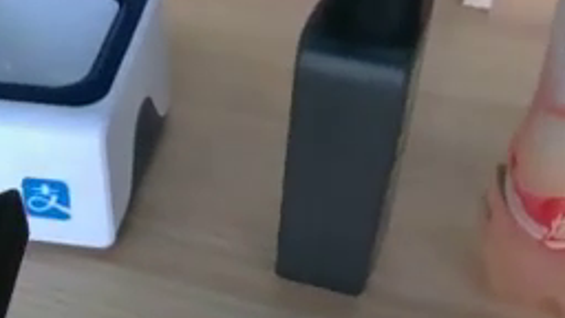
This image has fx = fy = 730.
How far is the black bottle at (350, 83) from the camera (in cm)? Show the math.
Real span ≈ 3.5 cm
Edge pixels: (296, 73), (413, 95)
Span in the image = √((413 - 296)² + (95 - 73)²) = 119 px
Distance = focal length · real span / span in the image = 730 · 3.5 / 119 = 21.5 cm
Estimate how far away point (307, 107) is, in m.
0.22
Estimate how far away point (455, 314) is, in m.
0.28
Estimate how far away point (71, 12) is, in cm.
30.6
